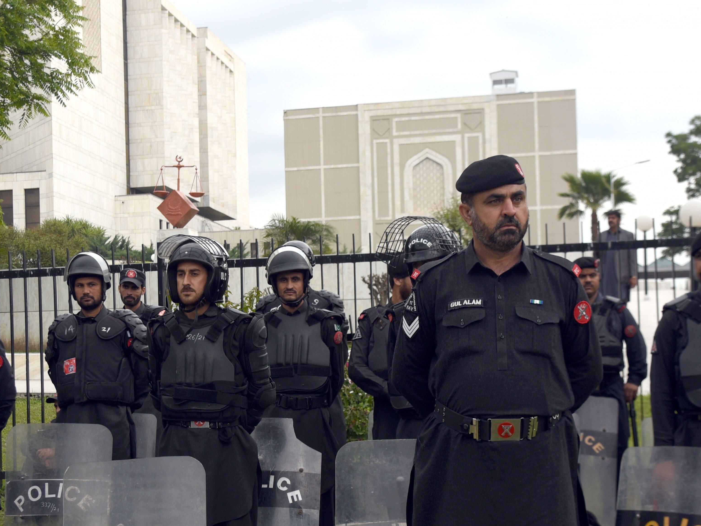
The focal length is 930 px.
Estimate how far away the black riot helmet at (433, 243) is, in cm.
576.2
